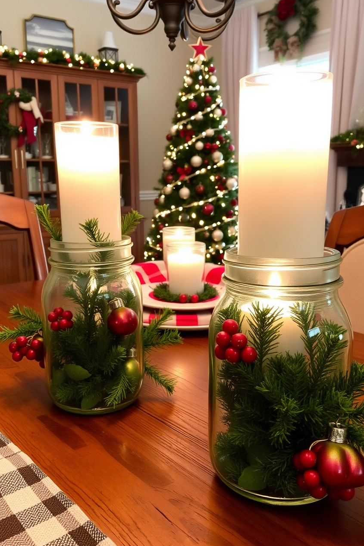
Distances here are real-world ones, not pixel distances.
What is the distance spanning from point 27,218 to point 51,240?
89 centimetres

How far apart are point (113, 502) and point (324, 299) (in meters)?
0.23

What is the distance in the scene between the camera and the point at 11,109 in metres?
3.24

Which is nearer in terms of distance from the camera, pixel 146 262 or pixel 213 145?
pixel 146 262

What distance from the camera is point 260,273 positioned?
0.35 meters

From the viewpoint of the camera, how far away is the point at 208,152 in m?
2.83

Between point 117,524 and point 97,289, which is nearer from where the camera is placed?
point 117,524

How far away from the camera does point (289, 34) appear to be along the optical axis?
389 cm

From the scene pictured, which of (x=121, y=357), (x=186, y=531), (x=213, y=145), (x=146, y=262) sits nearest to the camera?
(x=186, y=531)

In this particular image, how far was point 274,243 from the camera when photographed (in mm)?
363

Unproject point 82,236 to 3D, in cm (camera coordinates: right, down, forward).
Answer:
(-11, -4, 50)

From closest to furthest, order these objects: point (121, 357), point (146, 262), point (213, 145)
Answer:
1. point (121, 357)
2. point (146, 262)
3. point (213, 145)

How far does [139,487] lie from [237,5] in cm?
488

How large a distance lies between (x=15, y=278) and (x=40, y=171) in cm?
82

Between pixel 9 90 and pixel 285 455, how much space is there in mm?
3404

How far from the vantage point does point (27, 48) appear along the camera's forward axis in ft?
12.1

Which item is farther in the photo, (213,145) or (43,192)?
(43,192)

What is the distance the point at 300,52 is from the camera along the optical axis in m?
3.84

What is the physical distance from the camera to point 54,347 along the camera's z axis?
49cm

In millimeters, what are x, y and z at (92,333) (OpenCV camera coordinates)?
(-93, 63, 483)

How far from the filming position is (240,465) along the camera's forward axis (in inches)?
14.2

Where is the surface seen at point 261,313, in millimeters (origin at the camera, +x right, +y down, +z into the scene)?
(57, 29, 336)

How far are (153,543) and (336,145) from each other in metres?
3.69
